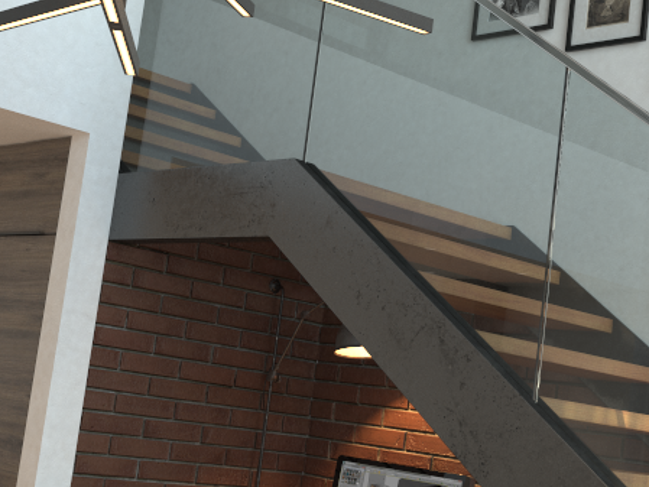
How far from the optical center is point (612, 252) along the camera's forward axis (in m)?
3.39

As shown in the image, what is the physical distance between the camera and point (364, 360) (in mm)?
5587

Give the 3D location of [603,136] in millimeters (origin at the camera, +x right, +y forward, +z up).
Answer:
(748, 3473, 288)

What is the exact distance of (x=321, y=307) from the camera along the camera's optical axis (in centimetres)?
583

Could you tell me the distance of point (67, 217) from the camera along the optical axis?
16.3 ft

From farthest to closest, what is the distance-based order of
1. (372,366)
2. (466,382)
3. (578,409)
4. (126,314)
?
(372,366), (126,314), (466,382), (578,409)

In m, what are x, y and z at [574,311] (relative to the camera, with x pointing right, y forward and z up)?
(0.66, 3.44, -0.18)

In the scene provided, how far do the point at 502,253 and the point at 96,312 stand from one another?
195cm

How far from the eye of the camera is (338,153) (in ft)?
13.8

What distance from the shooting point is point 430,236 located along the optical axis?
3.86 metres

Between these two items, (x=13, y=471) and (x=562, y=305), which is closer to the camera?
(x=562, y=305)

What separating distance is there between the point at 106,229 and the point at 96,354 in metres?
0.49

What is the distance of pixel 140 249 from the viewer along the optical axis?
16.9 feet

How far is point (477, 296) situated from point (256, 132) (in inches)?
48.4

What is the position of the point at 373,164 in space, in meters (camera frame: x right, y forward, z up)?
(0.16, 4.09, 0.25)

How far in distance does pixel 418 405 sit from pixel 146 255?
180 cm

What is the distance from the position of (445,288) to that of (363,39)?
0.95 meters

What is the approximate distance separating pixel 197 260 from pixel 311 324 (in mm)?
714

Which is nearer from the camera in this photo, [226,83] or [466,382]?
[466,382]

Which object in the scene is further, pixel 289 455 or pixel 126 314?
pixel 289 455

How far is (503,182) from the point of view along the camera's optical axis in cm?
369

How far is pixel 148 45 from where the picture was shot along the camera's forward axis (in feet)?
16.9

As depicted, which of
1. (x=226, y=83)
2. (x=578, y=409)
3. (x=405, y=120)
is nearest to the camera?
(x=578, y=409)
